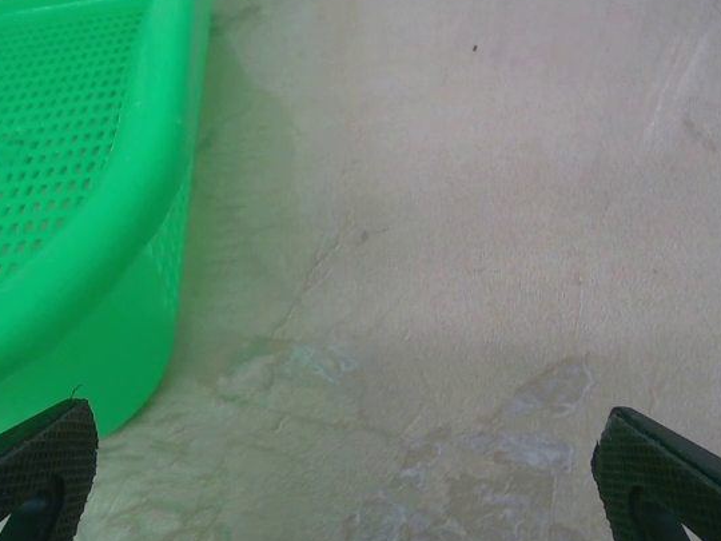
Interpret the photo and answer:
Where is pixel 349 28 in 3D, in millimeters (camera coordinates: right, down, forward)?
(-7, -143, 307)

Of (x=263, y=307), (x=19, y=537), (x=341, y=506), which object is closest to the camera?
(x=19, y=537)

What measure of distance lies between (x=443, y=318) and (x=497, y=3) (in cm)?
22.6

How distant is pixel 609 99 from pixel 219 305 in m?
0.202

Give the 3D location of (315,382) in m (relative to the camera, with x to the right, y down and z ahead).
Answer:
(-0.015, 0.036, 0.172)

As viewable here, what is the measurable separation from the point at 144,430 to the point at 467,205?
14.5cm

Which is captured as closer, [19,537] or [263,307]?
[19,537]

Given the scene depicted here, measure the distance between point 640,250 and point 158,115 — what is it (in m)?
0.172

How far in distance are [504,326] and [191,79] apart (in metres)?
0.124

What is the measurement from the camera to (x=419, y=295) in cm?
19.0

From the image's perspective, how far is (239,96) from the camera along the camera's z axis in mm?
272

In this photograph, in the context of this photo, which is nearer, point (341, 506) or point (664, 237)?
point (341, 506)

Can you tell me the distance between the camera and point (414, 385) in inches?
6.66

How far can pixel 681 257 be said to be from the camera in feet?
0.631

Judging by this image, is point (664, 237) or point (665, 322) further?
point (664, 237)

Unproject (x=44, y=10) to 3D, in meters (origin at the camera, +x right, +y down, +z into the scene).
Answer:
(-0.209, -0.172, 0.332)

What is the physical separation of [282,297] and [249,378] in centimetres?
3.3

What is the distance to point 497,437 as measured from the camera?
0.158 metres

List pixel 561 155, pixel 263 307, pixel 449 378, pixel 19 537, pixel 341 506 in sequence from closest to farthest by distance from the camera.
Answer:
pixel 19 537, pixel 341 506, pixel 449 378, pixel 263 307, pixel 561 155

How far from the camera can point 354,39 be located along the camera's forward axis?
0.299 meters

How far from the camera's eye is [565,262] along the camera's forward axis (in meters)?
0.194

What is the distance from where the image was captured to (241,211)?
22.1 centimetres

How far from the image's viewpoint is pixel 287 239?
21.0 cm
